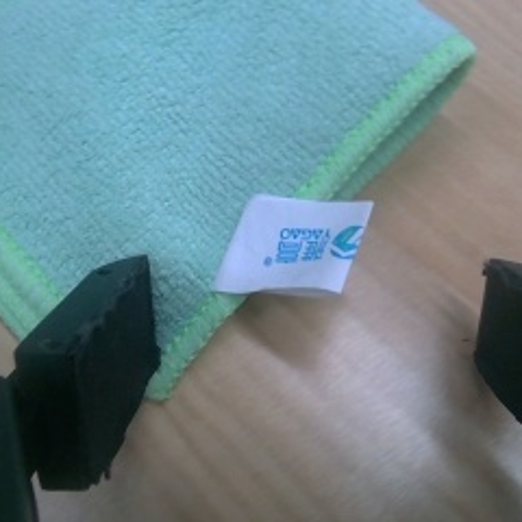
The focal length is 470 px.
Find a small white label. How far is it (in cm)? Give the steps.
Location: (296, 238)
Endpoints: (232, 243), (356, 251)
Span in pixels = √((356 - 232)² + (251 - 243)²) = 124 px
Physical span ≈ 2.3 cm
Depth = focal length · physical span / span in pixels = 470 · 2.3 / 124 = 8.7 cm
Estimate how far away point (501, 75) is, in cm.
13.9
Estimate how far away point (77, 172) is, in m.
0.103
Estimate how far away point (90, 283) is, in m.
0.079
